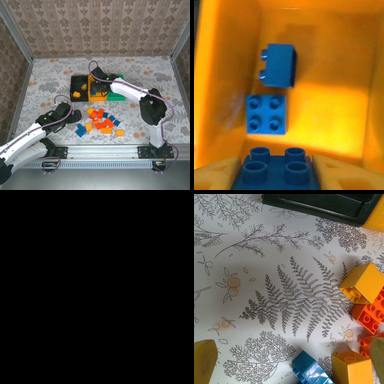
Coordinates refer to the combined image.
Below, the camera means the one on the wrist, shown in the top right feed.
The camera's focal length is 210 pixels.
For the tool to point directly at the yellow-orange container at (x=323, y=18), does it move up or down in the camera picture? In the picture, up.
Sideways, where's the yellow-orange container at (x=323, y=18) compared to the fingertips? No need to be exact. My estimate is 4 cm to the right.
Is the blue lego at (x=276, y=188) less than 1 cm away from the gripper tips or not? No
